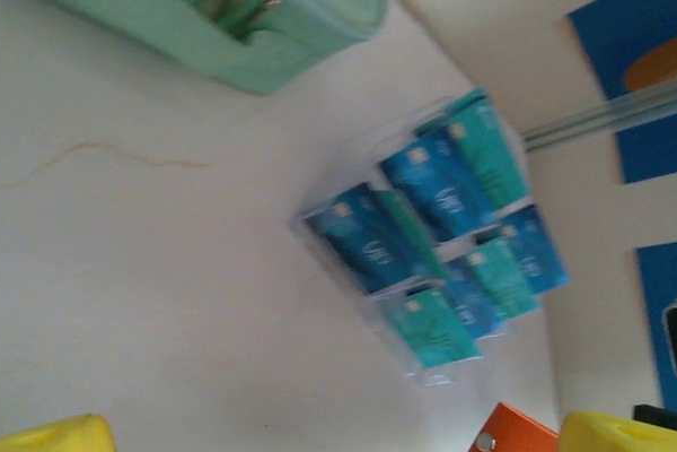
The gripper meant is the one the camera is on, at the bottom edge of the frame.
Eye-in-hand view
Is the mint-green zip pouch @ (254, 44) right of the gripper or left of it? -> Left.
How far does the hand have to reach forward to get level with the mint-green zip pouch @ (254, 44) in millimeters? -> Around 180 mm.
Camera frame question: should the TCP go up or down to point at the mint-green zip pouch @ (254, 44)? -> Up.
